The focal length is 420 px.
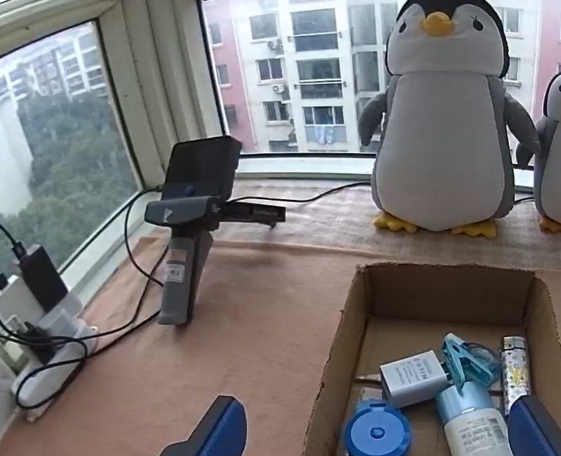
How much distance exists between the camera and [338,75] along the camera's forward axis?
599 millimetres

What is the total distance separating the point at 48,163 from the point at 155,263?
0.215 meters

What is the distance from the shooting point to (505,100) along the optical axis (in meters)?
0.423

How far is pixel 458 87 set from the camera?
16.32 inches

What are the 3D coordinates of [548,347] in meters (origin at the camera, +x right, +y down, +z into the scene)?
(0.205, 0.089, 0.269)

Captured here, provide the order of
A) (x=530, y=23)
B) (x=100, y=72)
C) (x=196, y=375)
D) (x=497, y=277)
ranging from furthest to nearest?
(x=100, y=72), (x=530, y=23), (x=196, y=375), (x=497, y=277)

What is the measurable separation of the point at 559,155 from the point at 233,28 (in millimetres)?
504

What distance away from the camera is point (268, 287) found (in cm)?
47.1

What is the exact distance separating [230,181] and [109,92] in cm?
30.3

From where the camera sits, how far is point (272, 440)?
12.28 inches

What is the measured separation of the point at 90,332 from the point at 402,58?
0.467 m

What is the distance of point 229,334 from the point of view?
424mm

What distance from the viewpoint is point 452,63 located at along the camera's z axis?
0.404 meters

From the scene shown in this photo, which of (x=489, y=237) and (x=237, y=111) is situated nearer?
(x=489, y=237)

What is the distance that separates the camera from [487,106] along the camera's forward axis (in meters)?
0.415

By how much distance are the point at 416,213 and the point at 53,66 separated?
0.539 m

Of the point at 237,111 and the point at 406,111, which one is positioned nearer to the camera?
the point at 406,111

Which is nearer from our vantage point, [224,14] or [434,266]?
[434,266]

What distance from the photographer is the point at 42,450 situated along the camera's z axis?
34.2cm

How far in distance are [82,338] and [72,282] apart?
0.131 m

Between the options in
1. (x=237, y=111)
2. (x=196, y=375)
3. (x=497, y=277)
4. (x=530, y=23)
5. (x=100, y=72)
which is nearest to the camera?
(x=497, y=277)

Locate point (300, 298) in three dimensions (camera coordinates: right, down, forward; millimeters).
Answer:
(21, 74, 445)

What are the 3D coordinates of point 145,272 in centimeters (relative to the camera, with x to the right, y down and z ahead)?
(-18.0, 5.3, 53.6)
